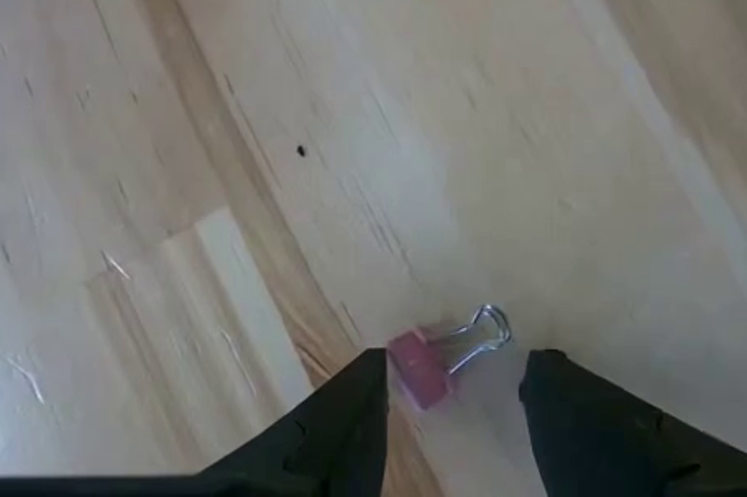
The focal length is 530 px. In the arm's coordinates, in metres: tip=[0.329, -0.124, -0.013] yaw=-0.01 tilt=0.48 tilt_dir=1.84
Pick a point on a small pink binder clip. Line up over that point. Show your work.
Small pink binder clip: pixel (417, 371)
Going straight down, the gripper lands at: (466, 374)
Offset right in the image ≈ -0.010 m
Offset up in the image ≈ 0.001 m
Image right, in the arm's axes = (cos(yaw), sin(yaw)) = (cos(-0.01), sin(-0.01)) = (1.000, -0.010)
Image up, in the arm's axes = (-sin(yaw), cos(yaw)) = (0.010, 1.000)
Move = offset right × image right + offset up × image up = -0.010 × (1.000, -0.010) + 0.001 × (0.010, 1.000) = (-0.010, 0.001) m
Target = tip + move = (0.329, -0.124) + (-0.010, 0.001) = (0.319, -0.123) m
Distance to move = √((-0.010)² + 0.001²) = 0.010 m
Lined up before the move (within 0.02 m)? 0.010 < 0.02, so yes
